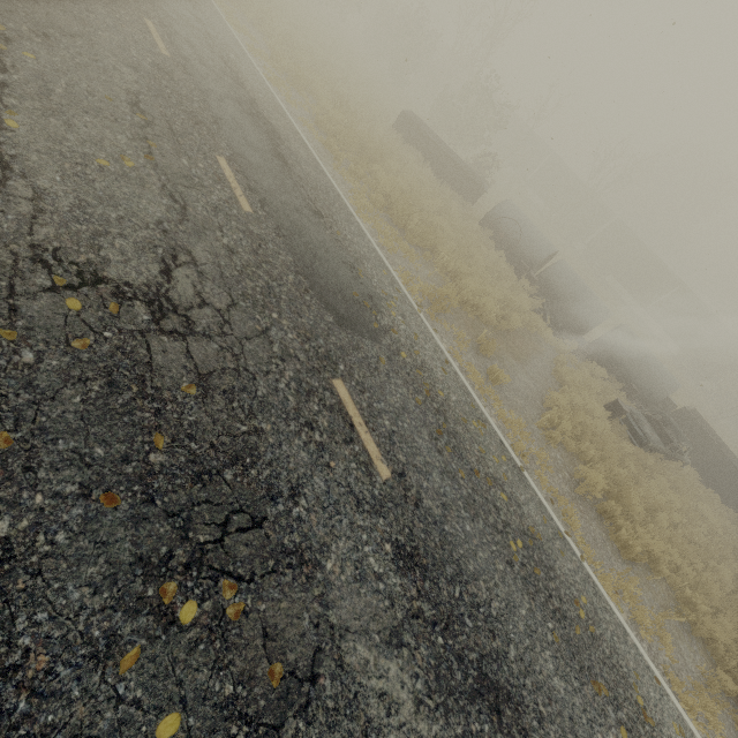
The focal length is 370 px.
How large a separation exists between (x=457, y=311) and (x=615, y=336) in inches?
420

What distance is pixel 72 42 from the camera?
6.20 metres

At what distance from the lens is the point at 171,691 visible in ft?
8.18

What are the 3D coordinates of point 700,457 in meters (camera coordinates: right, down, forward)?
(15.03, 4.00, 16.73)

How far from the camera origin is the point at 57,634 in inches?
92.7

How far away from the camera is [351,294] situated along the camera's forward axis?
6.86 m

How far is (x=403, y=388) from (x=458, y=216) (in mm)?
12884

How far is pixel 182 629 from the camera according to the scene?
2709 millimetres

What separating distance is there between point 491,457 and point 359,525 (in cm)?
346

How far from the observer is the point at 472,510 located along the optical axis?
17.6 ft

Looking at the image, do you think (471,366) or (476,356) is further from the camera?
(476,356)

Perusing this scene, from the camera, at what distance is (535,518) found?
20.9 feet

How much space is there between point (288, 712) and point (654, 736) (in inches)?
217

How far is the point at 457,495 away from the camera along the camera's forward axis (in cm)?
535

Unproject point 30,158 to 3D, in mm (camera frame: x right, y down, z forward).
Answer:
(-3988, -2480, 4348)

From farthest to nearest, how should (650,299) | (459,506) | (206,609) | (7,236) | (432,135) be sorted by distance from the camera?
(650,299) → (432,135) → (459,506) → (7,236) → (206,609)

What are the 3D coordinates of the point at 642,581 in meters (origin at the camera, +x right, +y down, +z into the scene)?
(5.78, 4.49, 7.78)

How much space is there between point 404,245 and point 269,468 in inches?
334

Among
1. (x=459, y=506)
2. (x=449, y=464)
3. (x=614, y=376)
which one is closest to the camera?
(x=459, y=506)

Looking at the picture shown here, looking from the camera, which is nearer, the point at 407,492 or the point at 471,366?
the point at 407,492

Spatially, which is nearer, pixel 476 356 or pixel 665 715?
pixel 665 715
